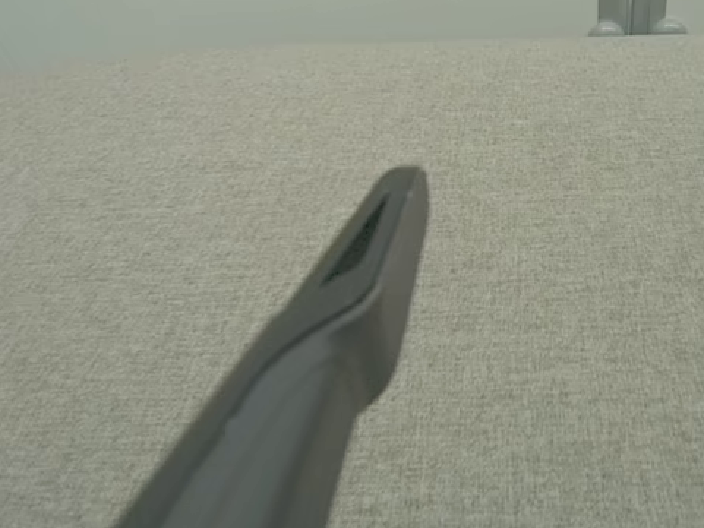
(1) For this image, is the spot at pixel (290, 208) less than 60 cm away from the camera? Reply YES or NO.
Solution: YES
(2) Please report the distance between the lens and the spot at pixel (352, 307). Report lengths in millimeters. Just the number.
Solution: 83
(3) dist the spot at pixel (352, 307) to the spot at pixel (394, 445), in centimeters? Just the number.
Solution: 14.2
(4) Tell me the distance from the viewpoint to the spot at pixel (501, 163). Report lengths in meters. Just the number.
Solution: 0.302
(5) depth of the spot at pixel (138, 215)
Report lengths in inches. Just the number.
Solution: 12.9
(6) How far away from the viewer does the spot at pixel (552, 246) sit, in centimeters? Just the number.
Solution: 25.8
